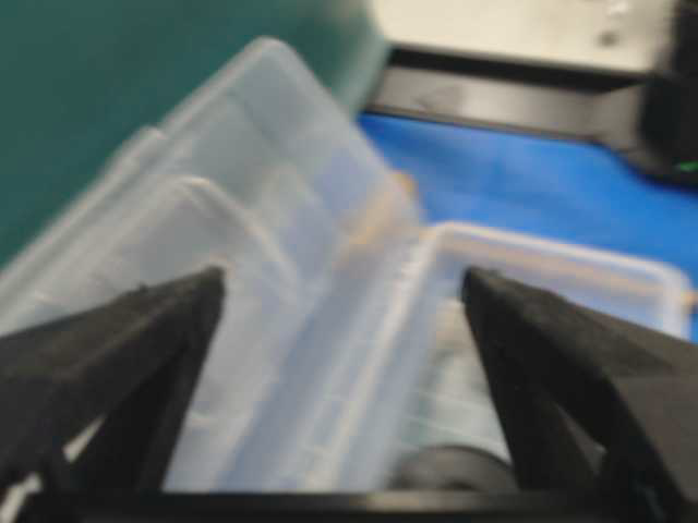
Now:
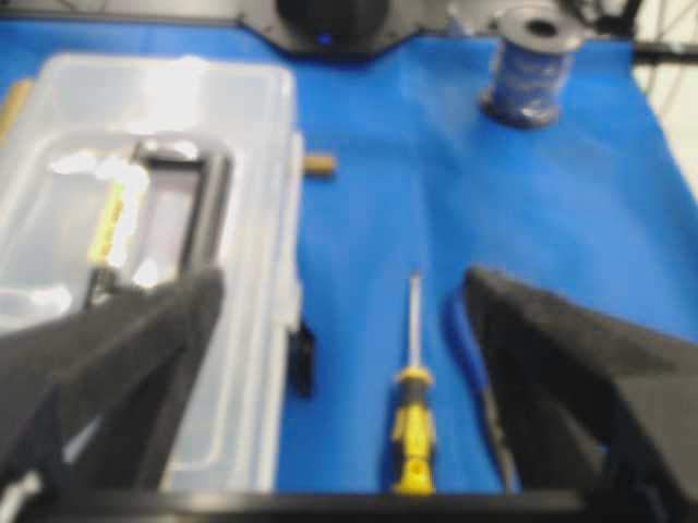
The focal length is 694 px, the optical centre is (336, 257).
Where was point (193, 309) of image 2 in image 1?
on the gripper
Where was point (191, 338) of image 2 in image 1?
on the gripper
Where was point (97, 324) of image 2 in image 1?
on the gripper
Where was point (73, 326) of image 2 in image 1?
on the gripper
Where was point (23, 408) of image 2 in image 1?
on the gripper
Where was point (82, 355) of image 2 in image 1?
on the gripper
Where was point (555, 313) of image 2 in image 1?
on the gripper
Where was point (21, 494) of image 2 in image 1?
on the gripper
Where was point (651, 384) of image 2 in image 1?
on the gripper
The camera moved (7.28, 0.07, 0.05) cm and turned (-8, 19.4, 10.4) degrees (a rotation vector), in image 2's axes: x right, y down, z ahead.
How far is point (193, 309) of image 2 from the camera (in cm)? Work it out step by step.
In image 1: it moves with the camera, so can't triangulate
Estimated depth: about 14.5 cm
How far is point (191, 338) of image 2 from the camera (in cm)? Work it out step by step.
In image 1: it moves with the camera, so can't triangulate
Estimated depth: about 14.5 cm
